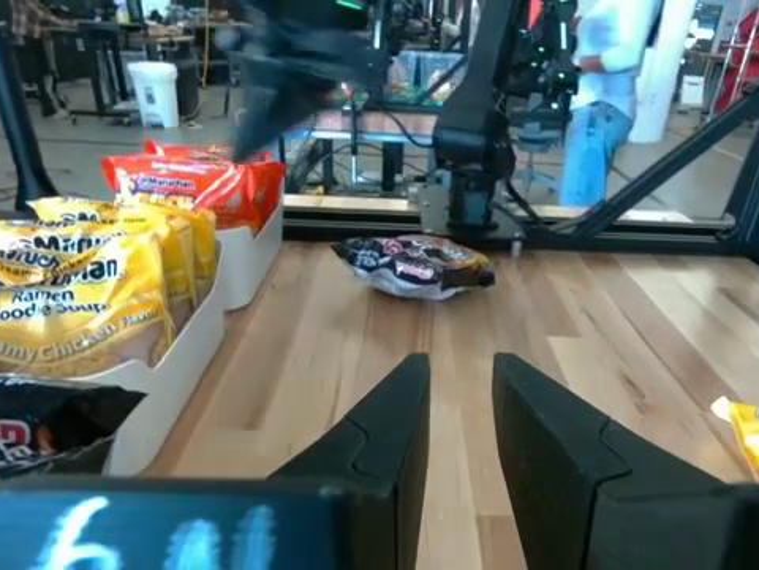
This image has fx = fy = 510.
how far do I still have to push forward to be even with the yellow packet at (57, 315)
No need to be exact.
about 19 centimetres

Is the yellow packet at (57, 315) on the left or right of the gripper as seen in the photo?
left

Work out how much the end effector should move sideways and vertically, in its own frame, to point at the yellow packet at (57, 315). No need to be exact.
23 centimetres left; 7 centimetres down

